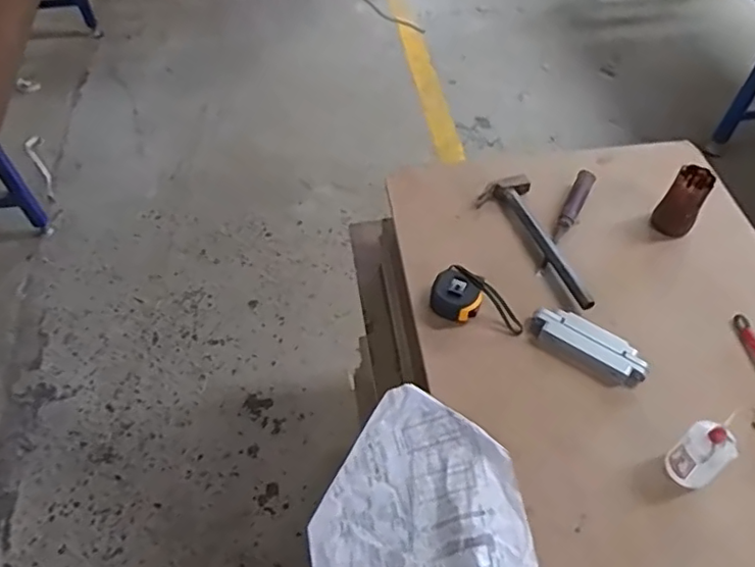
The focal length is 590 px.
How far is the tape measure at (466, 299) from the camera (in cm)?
88.9
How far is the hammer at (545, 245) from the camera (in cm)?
97.5
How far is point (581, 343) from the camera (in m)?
0.848
